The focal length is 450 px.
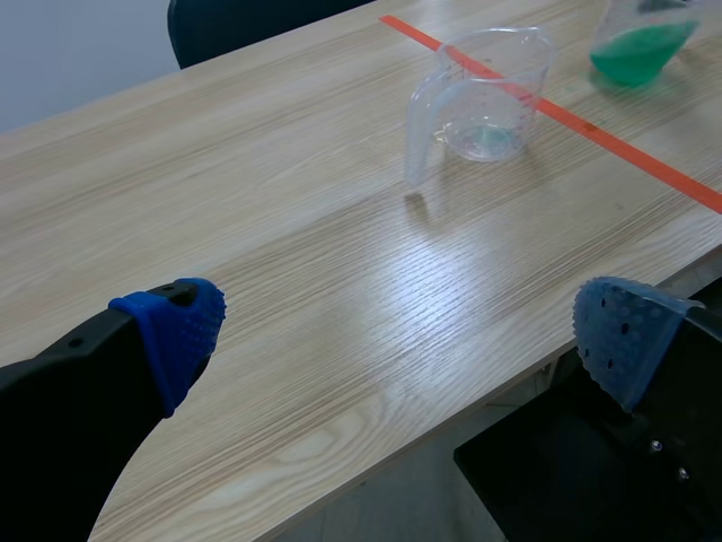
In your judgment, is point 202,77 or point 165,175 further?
point 202,77

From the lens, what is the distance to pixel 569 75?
481mm

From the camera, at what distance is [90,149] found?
0.502 m

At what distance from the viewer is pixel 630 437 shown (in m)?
0.461

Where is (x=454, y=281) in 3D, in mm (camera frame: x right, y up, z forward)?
(65, -1, 325)

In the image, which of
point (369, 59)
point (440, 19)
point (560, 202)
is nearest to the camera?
point (560, 202)

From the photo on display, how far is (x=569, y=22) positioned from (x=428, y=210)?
38.9 centimetres

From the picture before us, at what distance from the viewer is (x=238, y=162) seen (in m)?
0.451

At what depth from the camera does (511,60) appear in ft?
1.286

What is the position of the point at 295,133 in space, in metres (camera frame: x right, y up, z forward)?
(-0.074, 0.156, 0.473)

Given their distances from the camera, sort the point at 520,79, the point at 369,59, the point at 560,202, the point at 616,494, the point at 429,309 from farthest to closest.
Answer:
the point at 369,59
the point at 616,494
the point at 560,202
the point at 520,79
the point at 429,309

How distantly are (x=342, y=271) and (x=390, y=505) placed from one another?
758 millimetres

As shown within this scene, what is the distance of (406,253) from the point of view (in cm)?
34.8

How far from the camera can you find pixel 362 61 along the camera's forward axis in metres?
0.558

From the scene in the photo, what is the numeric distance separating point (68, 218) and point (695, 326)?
496 mm

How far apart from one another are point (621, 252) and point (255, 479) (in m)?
0.293

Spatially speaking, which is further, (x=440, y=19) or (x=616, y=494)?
(x=440, y=19)

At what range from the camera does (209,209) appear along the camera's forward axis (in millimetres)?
409

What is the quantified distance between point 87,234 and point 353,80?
33.7cm

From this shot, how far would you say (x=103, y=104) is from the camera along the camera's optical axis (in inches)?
22.42

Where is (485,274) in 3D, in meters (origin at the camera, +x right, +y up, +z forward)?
(0.088, 0.004, 0.325)

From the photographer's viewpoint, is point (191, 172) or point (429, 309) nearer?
point (429, 309)

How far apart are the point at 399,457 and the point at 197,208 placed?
290 mm
